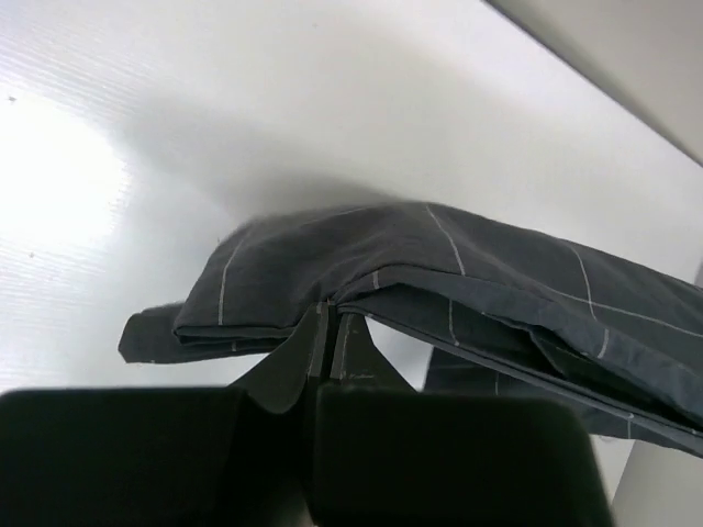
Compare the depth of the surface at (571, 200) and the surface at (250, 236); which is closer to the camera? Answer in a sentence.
The closer one is the surface at (250, 236).
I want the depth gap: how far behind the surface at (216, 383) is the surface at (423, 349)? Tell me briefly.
Just about 9cm.
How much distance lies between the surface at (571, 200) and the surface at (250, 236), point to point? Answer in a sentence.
They're about 41cm apart.
